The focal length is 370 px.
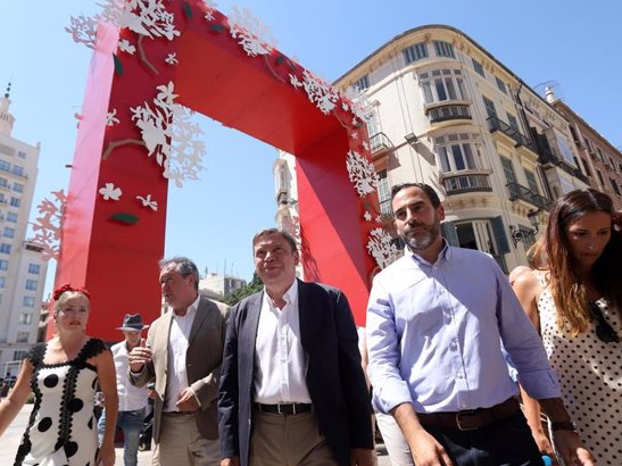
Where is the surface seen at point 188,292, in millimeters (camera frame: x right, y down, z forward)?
(-957, 464, 2838)

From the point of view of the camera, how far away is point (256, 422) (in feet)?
6.49

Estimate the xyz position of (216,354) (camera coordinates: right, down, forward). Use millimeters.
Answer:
(-684, 873, 2649)

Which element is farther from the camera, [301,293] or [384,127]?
[384,127]

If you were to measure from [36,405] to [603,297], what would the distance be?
3.25 metres

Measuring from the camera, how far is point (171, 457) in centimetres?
247

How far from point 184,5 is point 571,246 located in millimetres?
6988

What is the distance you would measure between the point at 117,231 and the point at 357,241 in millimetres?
5432

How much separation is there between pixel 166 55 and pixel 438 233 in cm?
572

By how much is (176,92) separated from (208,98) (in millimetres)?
700

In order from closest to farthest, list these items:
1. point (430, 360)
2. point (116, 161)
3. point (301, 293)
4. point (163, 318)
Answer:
point (430, 360)
point (301, 293)
point (163, 318)
point (116, 161)

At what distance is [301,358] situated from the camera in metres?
2.03

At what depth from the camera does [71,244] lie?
468cm

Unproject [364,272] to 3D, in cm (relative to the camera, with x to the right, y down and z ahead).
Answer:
(120, 89, 849)

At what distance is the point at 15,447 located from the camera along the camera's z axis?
6055 millimetres

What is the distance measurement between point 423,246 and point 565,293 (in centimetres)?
73

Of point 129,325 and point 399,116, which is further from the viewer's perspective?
point 399,116

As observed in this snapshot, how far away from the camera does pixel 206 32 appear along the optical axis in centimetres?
665

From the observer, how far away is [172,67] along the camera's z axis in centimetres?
591

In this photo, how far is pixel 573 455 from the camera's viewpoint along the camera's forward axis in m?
1.55

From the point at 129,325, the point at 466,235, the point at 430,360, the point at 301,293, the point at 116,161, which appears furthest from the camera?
the point at 466,235

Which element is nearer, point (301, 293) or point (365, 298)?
point (301, 293)

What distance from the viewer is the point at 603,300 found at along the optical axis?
6.09 ft
